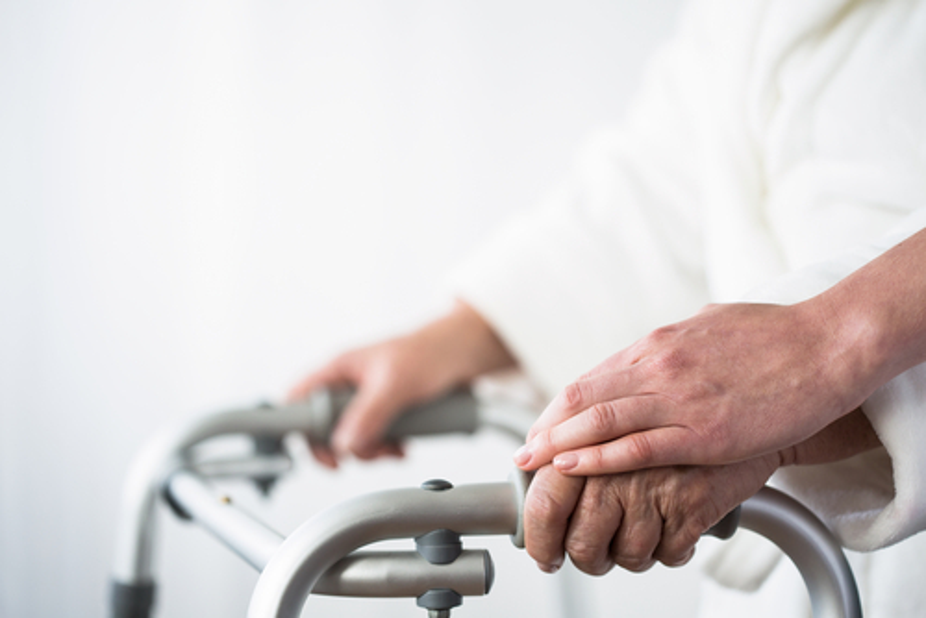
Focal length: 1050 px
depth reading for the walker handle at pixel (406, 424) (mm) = 704
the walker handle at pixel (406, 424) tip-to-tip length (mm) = 125
